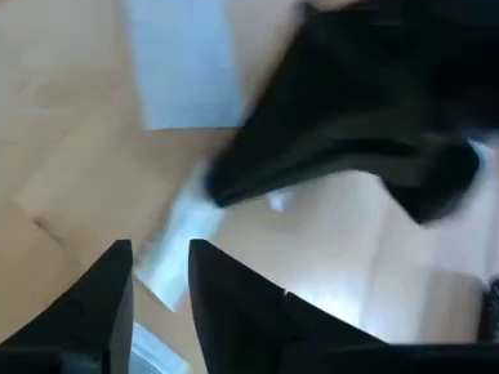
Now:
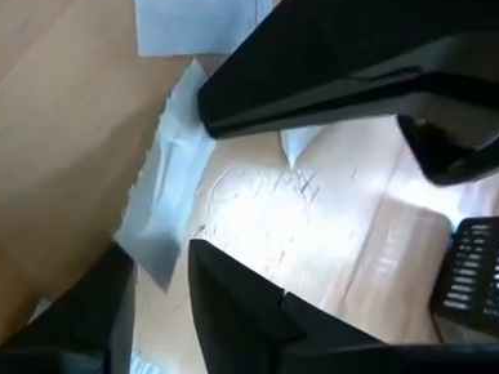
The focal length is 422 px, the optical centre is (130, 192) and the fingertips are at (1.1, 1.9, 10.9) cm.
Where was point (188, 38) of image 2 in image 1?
[190, 118]
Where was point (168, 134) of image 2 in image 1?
[181, 209]
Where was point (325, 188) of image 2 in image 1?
[323, 243]
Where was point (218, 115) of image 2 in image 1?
[225, 184]
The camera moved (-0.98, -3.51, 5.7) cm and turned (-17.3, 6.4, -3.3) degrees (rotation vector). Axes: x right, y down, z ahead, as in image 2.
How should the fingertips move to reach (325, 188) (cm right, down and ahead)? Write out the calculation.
Same point in image 1: (323, 243)
Lens distortion: small
With the camera's turn undone = (323, 243) rotated by (17.3, -6.4, 3.3) degrees = (270, 124)
Shift in y = 124 - 188 = -64 px
Pixels from centre = 124 - 192 = -68 px
Depth = (focal length * move down - pixels from centre * move ahead) / shift = (422 * (-3.51) - (-68) * 5.7) / (-64) = (-1481.22 - (-387.6)) / (-64) = -1093.62 / (-64) = 17.1 cm
Right of the camera = (x - centre x) * depth / focal length = (325 - 130) * 17.1 / 422 = 7.9 cm
Down from the camera = (y - centre y) * depth / focal length = (188 - 192) * 17.1 / 422 = -0.2 cm
From the fingertips = (right, down, depth) - fingertips = (7.9, -0.2, 17.1) - (1.1, 1.9, 10.9) = (6.8, -2.1, 6.2) cm
Between the fingers? no
